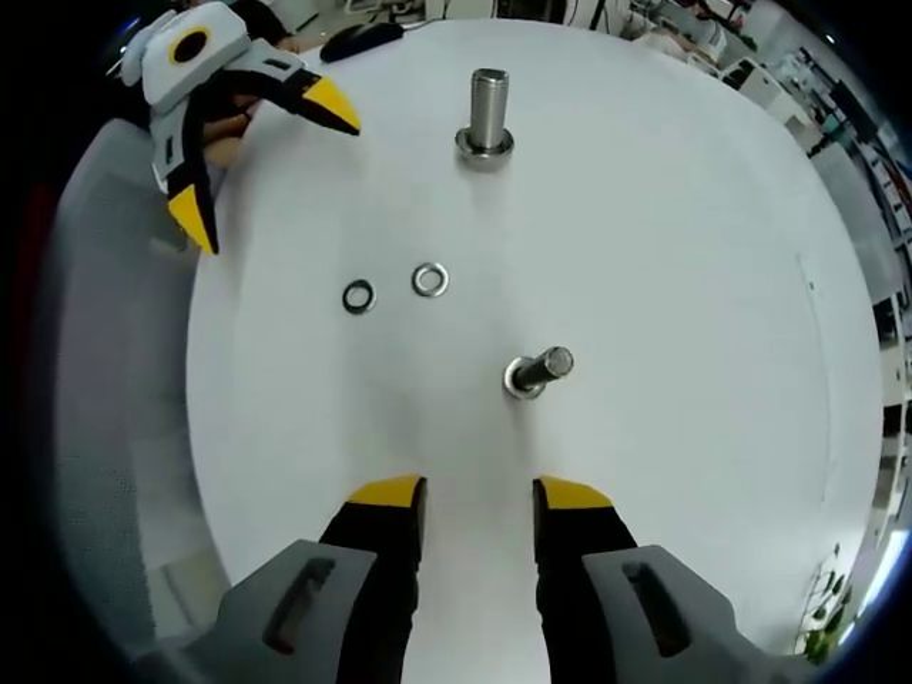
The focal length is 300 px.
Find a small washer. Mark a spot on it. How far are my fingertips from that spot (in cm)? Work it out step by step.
Where the fingertips would meet: at (474, 487), depth ≈ 12.5 cm
Small washer: at (429, 267), depth ≈ 15.1 cm
Forward = object depth - fingertip depth = 15.1 - 12.5 = 2.6 cm
Right of the fingertips ≈ -2.3 cm
Down from the fingertips ≈ -10.4 cm
Total distance = sqrt(forward^2 + right^2 + down^2) = sqrt(2.6^2 + (-2.3)^2 + (-10.4)^2) = 11.0 cm
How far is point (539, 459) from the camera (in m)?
0.13
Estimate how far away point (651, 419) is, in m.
0.14
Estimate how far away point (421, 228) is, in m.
0.16
